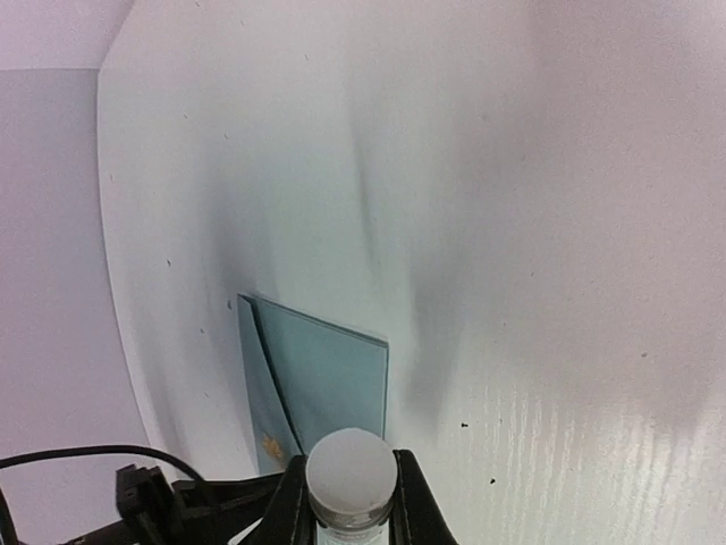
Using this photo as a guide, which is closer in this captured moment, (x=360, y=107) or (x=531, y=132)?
(x=531, y=132)

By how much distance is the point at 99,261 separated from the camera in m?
0.502

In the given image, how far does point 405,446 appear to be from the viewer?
159 millimetres

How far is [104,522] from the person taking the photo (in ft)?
1.517

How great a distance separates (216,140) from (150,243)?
0.559ft

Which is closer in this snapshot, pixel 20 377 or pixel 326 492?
pixel 326 492

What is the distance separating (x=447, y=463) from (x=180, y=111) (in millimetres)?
285

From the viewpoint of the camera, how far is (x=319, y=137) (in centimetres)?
16.4

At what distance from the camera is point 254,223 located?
0.683ft

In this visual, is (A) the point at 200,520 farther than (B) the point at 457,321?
Yes

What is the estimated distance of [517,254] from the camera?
0.374 feet

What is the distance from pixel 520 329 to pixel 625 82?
0.270 feet

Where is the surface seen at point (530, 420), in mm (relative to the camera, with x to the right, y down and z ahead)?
(60, 50, 118)

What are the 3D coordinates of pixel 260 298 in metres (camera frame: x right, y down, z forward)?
(-0.054, 0.014, 0.216)

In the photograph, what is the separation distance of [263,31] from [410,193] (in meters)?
0.130

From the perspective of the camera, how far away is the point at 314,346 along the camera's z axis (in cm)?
18.9

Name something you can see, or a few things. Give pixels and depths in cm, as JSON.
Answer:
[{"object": "white cylinder", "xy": [352, 476], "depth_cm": 6.8}]

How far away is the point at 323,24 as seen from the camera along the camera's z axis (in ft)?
0.492
